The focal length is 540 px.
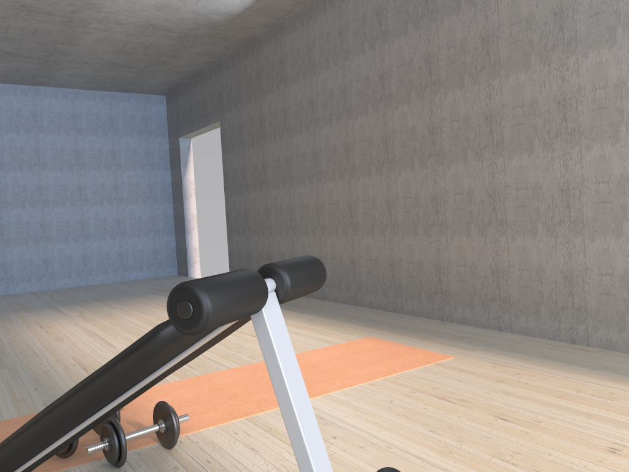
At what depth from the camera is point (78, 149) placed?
25.2ft

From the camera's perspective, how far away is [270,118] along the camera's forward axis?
5794 millimetres

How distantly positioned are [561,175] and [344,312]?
6.82ft

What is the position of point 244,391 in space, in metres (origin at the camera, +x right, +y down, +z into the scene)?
(-0.34, 0.75, 2.62)

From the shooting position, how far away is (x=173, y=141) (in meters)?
8.22

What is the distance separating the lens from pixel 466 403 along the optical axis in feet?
7.55

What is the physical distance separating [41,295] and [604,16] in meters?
6.67

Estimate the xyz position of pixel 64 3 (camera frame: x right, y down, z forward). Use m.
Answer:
(-2.16, -2.01, 4.71)

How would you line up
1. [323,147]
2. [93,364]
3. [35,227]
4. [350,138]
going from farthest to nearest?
1. [35,227]
2. [323,147]
3. [350,138]
4. [93,364]

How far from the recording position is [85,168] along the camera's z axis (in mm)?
7722

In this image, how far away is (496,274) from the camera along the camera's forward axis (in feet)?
11.6

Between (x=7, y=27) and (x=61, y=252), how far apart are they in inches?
129

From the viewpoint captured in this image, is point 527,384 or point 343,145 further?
point 343,145

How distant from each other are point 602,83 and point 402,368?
1847mm

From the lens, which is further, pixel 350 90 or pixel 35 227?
pixel 35 227

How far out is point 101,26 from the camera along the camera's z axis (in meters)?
5.28

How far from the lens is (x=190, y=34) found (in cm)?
566

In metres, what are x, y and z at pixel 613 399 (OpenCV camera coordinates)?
(1.23, 0.68, 2.25)

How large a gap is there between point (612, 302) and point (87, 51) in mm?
5693

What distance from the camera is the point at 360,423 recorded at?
7.05 feet

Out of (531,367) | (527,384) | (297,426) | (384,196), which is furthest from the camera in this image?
(384,196)

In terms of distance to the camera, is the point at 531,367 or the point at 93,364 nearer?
the point at 531,367

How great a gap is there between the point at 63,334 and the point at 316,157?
2647 millimetres
